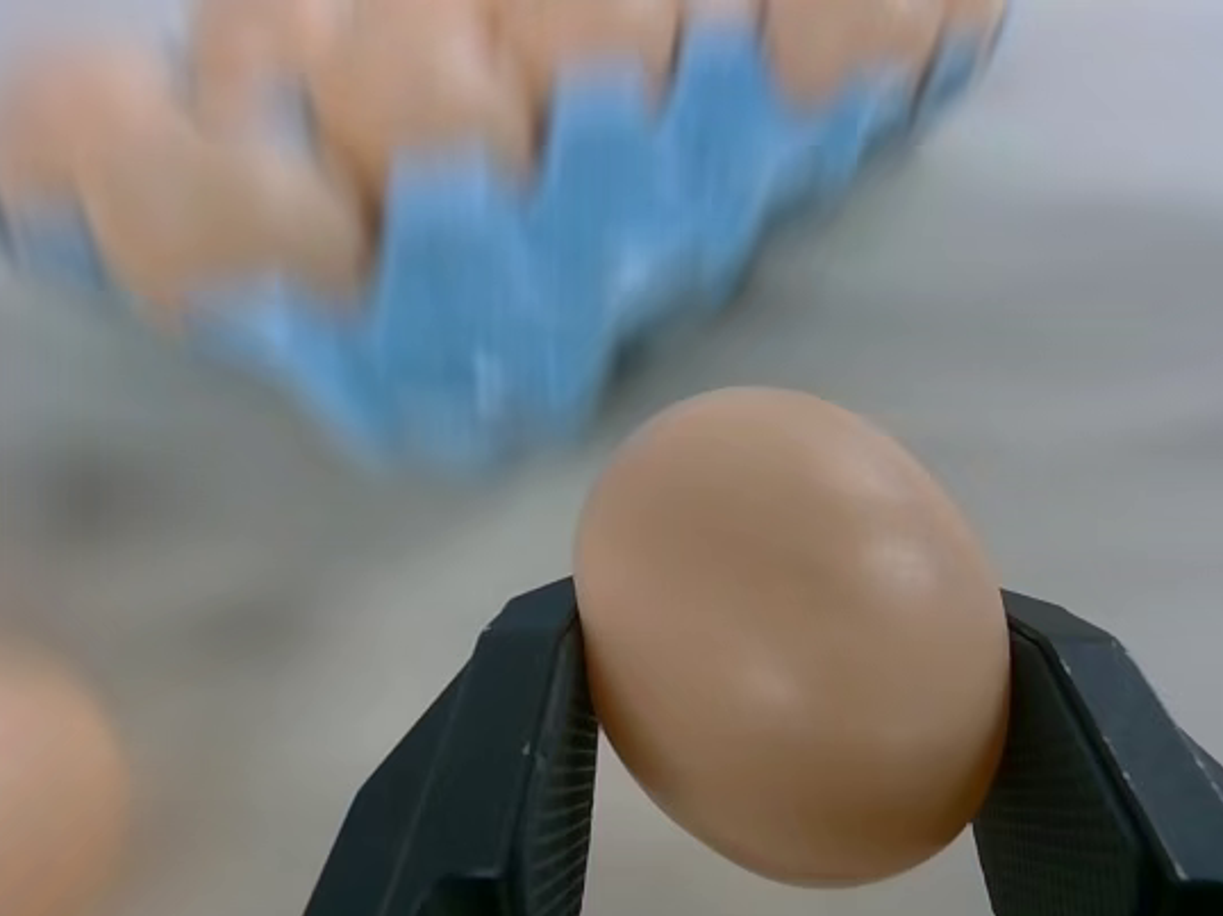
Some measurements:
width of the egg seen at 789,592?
3.8 cm
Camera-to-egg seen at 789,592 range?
7.7 cm
